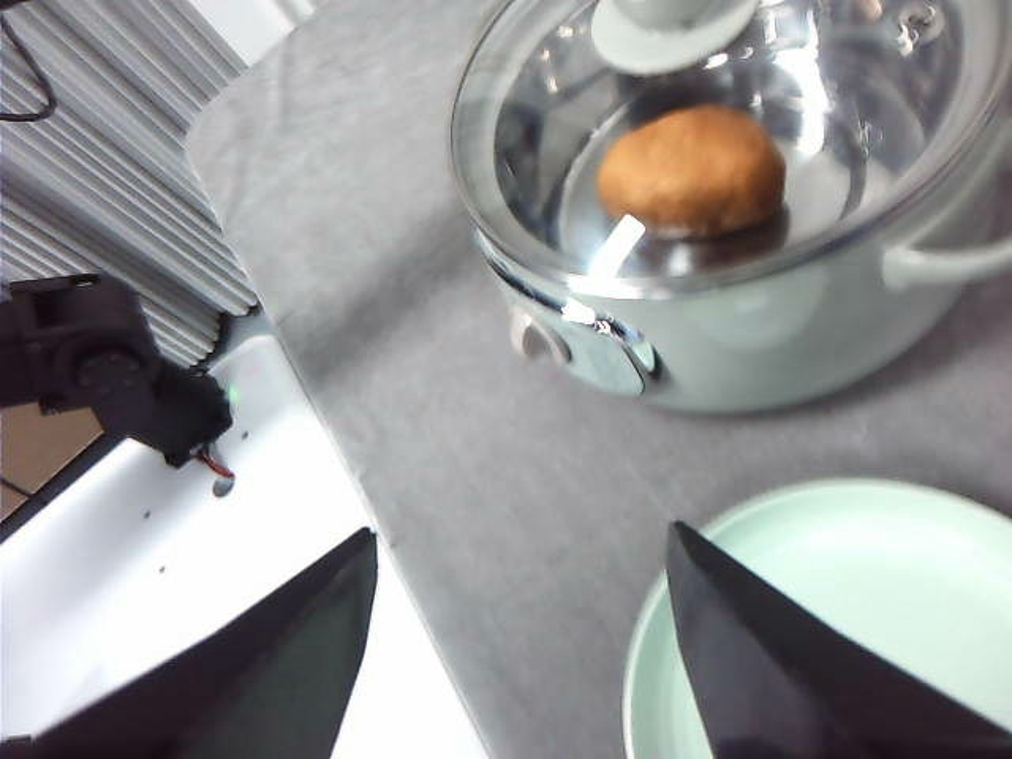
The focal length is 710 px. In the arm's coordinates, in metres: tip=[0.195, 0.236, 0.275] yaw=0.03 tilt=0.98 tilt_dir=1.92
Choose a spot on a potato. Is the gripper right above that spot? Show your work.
Potato: at (693, 168)
Going straight down, the gripper lands at: (757, 709)
Offset right in the image ≈ 0.023 m (measured parallel to the ground, though from here the point appears left of the landing spot)
Offset up in the image ≈ 0.222 m
Image right, in the arm's axes = (cos(yaw), sin(yaw)) = (cos(0.03), sin(0.03)) = (1.000, 0.030)
Image up, in the arm's axes = (-sin(yaw), cos(yaw)) = (-0.030, 1.000)
Move = offset right · image right + offset up · image up = 0.023 · (1.000, 0.030) + 0.222 · (-0.030, 1.000) = (0.016, 0.223) m
Goal = tip + move = (0.195, 0.236) + (0.016, 0.223) = (0.211, 0.459) m
Length of the move = √(0.016² + 0.223²) = 0.224 m
Lined up (within 0.02 m)? 0.224 ≥ 0.02, so no
